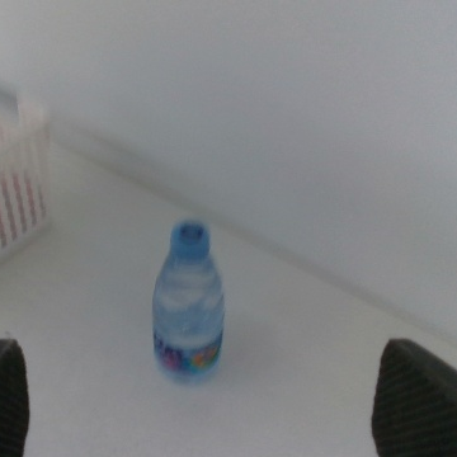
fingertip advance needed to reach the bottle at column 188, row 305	0.322 m.
